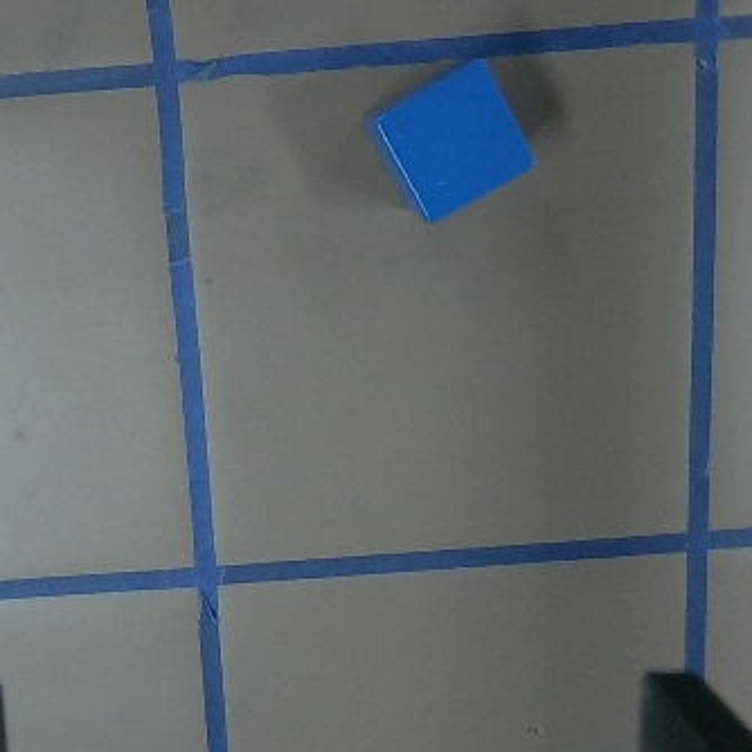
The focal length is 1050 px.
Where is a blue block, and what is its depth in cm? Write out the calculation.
Pixel: (451, 138)
Endpoints: (395, 173), (510, 111)
Size in pixels = √((510 - 395)² + (173 - 111)²) = 131 px
Real size ≈ 5.1 cm
Depth = focal length × real size / size in pixels = 1050 × 5.1 / 131 = 40.9 cm
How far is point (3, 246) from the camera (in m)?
0.48
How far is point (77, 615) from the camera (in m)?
0.52
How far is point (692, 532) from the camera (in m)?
0.51
